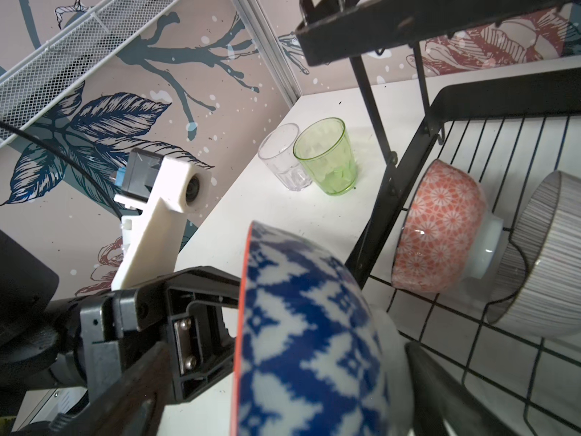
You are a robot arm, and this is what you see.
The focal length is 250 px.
**If x were measured rightward from the left edge, which of the dish rack seen at (518, 128) and the image centre would have the higher x, the centre or the object?
Options: the object | the centre**
the object

**To drag the red-flowered bowl seen at (448, 212) toward the middle of the image, which side of it do you hold, right or left?
Options: left | right**
left

